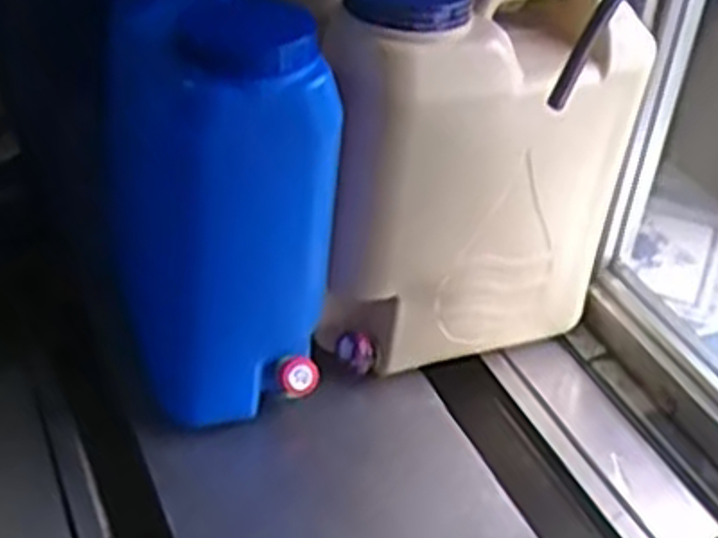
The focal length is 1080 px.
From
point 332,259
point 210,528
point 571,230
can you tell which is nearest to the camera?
point 210,528

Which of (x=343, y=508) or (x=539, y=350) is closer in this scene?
(x=343, y=508)

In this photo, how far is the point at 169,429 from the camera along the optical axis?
1.160 meters

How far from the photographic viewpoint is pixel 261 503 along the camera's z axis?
1081 millimetres

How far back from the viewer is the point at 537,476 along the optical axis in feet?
3.846

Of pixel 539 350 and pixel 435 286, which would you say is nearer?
pixel 435 286

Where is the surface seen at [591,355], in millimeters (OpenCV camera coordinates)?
(286, 108, 1357)

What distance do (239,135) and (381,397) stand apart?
38.2cm

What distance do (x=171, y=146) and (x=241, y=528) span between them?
1.257ft

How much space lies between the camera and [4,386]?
122.4 cm

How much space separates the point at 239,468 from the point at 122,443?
144mm

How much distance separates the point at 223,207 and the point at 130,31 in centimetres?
21.8

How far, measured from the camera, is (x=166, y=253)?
1.137m

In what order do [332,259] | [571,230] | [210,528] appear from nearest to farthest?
[210,528] < [332,259] < [571,230]

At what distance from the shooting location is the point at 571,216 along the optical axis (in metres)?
1.243

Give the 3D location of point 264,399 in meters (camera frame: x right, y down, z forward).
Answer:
(-0.104, 0.144, 1.192)

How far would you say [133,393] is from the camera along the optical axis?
117.4 centimetres

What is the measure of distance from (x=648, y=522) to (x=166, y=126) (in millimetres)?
641

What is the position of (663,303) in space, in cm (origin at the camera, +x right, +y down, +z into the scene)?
(39.1, 4.6, 142.6)

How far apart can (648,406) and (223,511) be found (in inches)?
21.30

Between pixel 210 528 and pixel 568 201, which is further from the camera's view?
pixel 568 201

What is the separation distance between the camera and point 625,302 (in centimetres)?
140.9

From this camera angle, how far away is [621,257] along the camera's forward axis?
1461 millimetres
